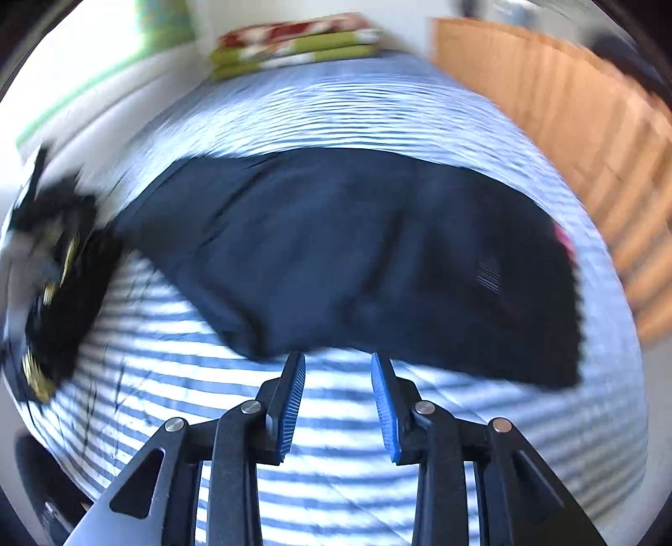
**What is the depth value of the surface at (380, 251)? In cm, please.**
22.7 centimeters

**i need the depth for the surface at (287, 242)
In cm, please.**
24.9 centimeters

**What is the distance between the camera and the surface at (167, 266)? In cm, please.**
27.8 centimeters

**I'd like the distance from the camera to the surface at (407, 304). In cm, please.**
19.5 centimeters

**Which is the closer of the two, the surface at (518, 390) or the surface at (300, 166)?**
the surface at (518, 390)

**how far away is the surface at (492, 343) from the camera in this shot
In cm, please.**
17.3 centimeters

